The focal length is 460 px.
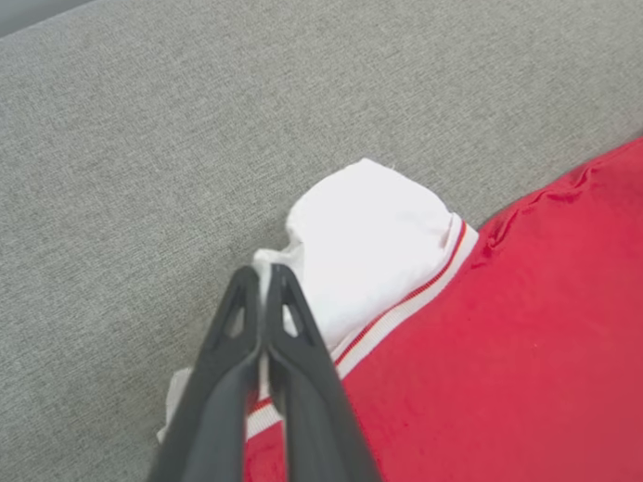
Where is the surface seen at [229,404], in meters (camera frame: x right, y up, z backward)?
(-0.014, -0.025, -0.068)

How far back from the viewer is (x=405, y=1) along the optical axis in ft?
0.939

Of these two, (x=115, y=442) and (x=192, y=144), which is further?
(x=192, y=144)

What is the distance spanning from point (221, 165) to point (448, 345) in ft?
0.443

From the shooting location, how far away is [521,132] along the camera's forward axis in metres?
0.269

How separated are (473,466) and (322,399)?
0.165 meters

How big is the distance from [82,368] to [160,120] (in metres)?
0.124

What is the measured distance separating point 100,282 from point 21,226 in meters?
0.045

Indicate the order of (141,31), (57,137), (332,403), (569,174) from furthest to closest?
(569,174) > (141,31) > (57,137) > (332,403)

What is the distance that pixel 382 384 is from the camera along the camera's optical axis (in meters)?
0.203

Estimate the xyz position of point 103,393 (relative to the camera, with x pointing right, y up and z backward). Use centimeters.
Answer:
(-8.8, -6.2, -17.1)

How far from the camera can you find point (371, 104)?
25.0 cm

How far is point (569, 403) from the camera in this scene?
0.741 feet

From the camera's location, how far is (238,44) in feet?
0.810

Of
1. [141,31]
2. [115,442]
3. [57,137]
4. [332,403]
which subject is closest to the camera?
[332,403]

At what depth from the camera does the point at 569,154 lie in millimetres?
272

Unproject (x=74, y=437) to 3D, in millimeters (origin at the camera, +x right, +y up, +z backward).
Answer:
(-96, -78, -164)

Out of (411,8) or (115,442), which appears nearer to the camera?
(115,442)

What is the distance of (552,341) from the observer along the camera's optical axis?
9.15 inches

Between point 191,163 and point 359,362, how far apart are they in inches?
4.76

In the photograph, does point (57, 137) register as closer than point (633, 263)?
Yes

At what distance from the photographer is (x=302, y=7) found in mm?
268

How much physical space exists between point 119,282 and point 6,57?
14.3 cm
